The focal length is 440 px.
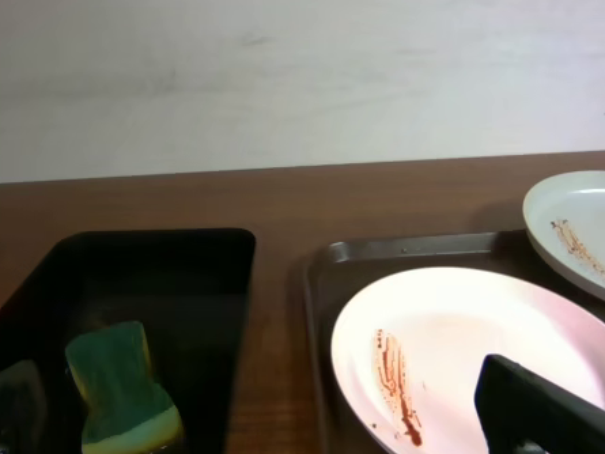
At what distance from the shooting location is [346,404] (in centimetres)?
28.7

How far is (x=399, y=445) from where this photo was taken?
25.6cm

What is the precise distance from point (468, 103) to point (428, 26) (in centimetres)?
11.4

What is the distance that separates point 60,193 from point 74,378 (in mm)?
383

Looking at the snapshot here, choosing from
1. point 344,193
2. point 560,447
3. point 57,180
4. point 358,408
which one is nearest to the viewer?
point 560,447

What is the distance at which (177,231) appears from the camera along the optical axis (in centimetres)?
39.8

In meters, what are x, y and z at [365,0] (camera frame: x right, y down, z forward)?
(0.073, -0.267, 0.526)

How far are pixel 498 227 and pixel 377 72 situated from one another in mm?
244

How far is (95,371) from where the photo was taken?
27.3 centimetres

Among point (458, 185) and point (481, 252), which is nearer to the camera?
point (481, 252)

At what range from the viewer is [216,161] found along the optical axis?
0.62 m

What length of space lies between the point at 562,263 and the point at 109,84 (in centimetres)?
54.9

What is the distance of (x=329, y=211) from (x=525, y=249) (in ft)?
0.65

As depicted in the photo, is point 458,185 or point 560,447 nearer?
point 560,447

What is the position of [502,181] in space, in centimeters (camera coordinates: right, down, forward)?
(24.3, -5.6, 56.2)

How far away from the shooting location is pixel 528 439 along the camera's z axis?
80mm

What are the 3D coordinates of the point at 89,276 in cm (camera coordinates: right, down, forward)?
(-19.8, 4.6, 39.2)

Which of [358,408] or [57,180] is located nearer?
[358,408]

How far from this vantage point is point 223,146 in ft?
2.01

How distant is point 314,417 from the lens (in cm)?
28.0

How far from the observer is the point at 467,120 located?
604 mm

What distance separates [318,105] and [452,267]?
289 mm

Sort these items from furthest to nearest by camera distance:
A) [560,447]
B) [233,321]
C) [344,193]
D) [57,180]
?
[57,180]
[344,193]
[233,321]
[560,447]
